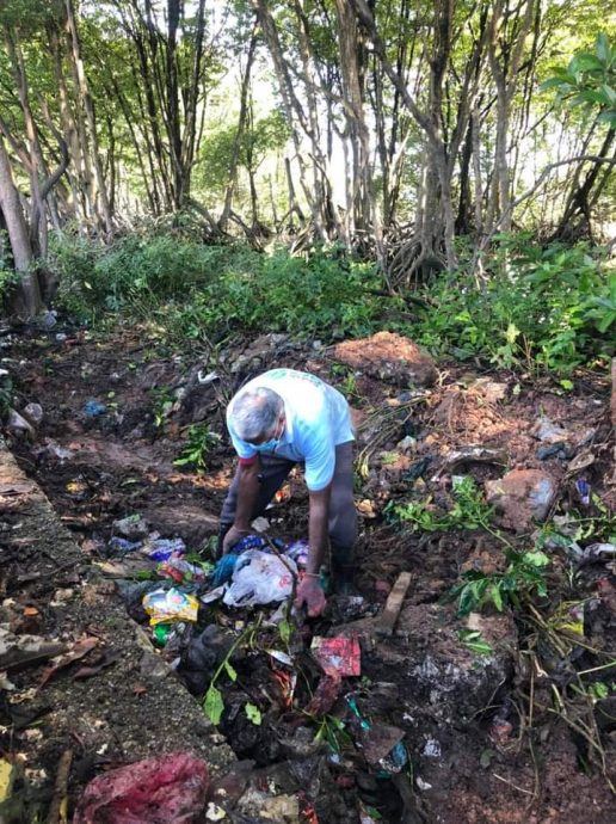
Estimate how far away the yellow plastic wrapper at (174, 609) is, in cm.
256.4
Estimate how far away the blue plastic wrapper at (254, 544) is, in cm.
303.9
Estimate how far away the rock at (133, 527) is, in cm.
341.2
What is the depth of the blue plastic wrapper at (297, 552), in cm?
320.5
